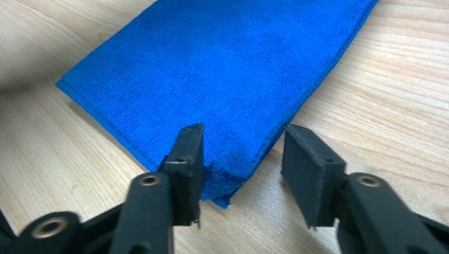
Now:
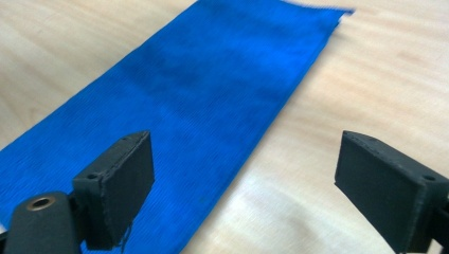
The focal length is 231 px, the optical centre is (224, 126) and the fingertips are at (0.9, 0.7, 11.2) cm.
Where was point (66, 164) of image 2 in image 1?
[149, 71]
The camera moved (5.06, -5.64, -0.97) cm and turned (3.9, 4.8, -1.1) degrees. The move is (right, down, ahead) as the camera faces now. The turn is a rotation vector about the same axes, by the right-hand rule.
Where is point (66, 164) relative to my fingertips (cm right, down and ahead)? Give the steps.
Same point in image 1: (149, 71)
Lens distortion: small
Corrected for the turn = (149, 71) rotated by (-3.9, -4.8, 1.1) degrees = (129, 84)
Shift in y = 84 - 164 = -80 px
Pixels from centre = 84 - 126 = -42 px
Depth = (focal length * move down - pixels from centre * move ahead) / shift = (231 * (-5.64) - (-42) * (-0.97)) / (-80) = (-1302.84 - 40.74) / (-80) = -1343.58 / (-80) = 16.8 cm
Right of the camera = (x - centre x) * depth / focal length = (66 - 224) * 16.8 / 231 = -11.5 cm
Down from the camera = (y - centre y) * depth / focal length = (164 - 126) * 16.8 / 231 = 2.8 cm
From the fingertips = (right, down, depth) - fingertips = (-11.5, 2.8, 16.8) - (0.9, 0.7, 11.2) = (-12.4, 2.1, 5.6) cm
Between the fingers? no
